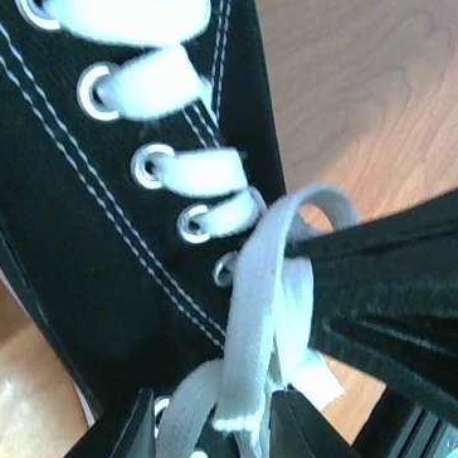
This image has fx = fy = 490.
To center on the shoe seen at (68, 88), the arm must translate left.
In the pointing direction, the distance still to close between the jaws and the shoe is 1.0 cm.
